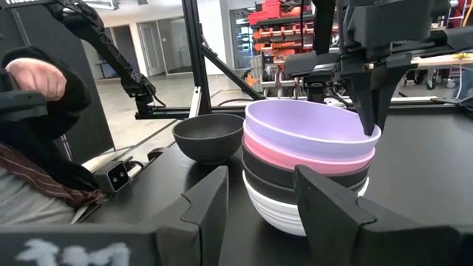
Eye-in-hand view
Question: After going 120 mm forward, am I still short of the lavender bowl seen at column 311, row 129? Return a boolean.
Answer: True

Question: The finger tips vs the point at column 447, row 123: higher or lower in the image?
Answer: Lower

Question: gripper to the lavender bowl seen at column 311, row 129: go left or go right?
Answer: Right

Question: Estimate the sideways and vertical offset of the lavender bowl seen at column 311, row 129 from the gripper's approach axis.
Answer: 89 mm to the right, then 51 mm down

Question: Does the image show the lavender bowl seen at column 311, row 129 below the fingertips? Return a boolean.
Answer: False

